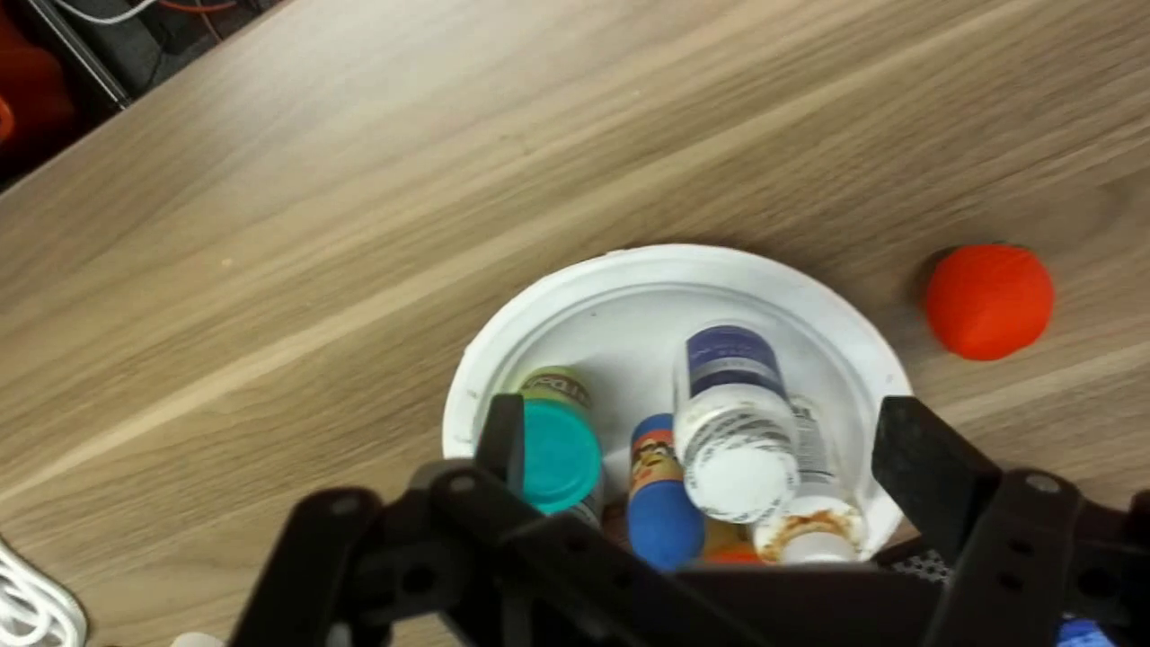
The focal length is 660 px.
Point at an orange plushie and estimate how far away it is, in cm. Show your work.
Pixel: (988, 302)
Endpoints: (961, 245), (1014, 352)
Apparent size = sqrt((1014 - 961)^2 + (352 - 245)^2) = 119 px
Real size: about 4.5 cm
Depth = focal length * real size / apparent size = 660 * 4.5 / 119 = 25.0 cm
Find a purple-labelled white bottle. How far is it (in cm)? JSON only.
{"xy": [731, 358], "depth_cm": 26.0}
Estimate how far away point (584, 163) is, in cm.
27.2
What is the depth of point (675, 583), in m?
0.083
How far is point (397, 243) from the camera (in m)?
0.296
